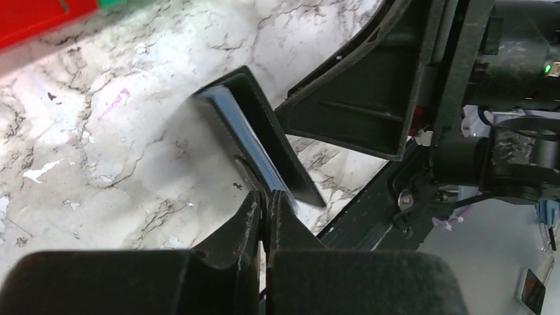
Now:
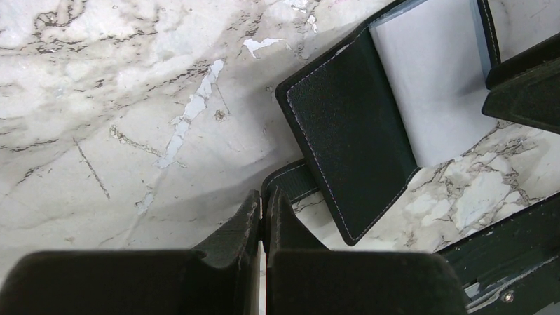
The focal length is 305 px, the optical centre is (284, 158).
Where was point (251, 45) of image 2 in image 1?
[32, 175]
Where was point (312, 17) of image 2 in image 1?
[86, 132]
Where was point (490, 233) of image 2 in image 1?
[331, 229]
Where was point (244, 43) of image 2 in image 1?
[24, 175]
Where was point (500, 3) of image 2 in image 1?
[256, 65]
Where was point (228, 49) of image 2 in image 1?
[9, 185]
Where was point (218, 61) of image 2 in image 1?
[1, 199]
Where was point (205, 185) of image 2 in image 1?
hidden
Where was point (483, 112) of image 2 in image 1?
moved
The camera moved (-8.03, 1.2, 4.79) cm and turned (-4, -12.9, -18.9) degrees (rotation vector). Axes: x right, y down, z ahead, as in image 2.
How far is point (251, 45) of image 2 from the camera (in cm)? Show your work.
Same point in image 1: (32, 175)
Lens distortion: small
With the camera's turn undone = (32, 175) rotated by (4, 12.9, 18.9) degrees = (139, 92)
Shift in x = 139 - 251 = -112 px
Pixels from centre = 139 - 284 = -145 px
Depth = (focal length · move right - pixels from centre · move ahead) / shift = (305 · (-8.03) - (-145) · 4.79) / (-112) = (-2449.15 - (-694.55)) / (-112) = -1754.6 / (-112) = 15.7 cm
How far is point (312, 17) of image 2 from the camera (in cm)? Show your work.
Same point in image 1: (86, 132)
Lens distortion: small
With the camera's turn undone = (86, 132) rotated by (4, 12.9, 18.9) degrees = (189, 68)
Shift in x = 189 - 312 = -123 px
Pixels from centre = 189 - 284 = -95 px
Depth = (focal length · move right - pixels from centre · move ahead) / shift = (305 · (-8.03) - (-95) · 4.79) / (-123) = (-2449.15 - (-455.05)) / (-123) = -1994.1 / (-123) = 16.2 cm
